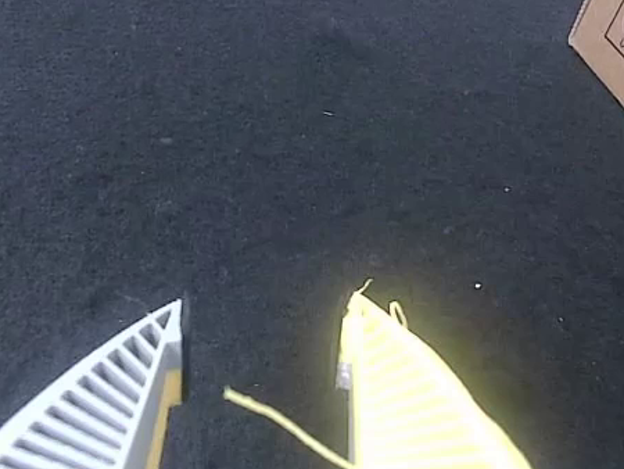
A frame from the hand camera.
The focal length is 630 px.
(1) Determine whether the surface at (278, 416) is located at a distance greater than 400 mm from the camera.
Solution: no
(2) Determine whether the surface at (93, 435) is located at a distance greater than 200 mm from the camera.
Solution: no
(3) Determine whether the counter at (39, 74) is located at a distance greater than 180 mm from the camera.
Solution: yes
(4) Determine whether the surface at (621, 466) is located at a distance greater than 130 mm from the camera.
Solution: yes
